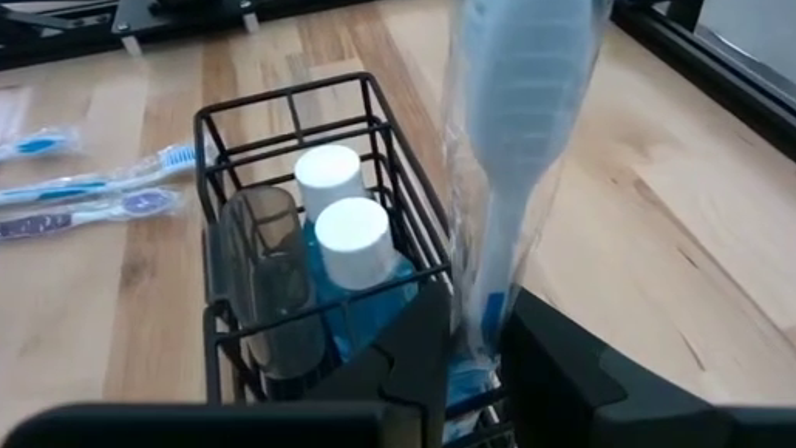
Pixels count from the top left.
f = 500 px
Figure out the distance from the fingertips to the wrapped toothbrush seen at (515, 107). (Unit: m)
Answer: Around 0.054 m to the wrapped toothbrush seen at (515, 107).
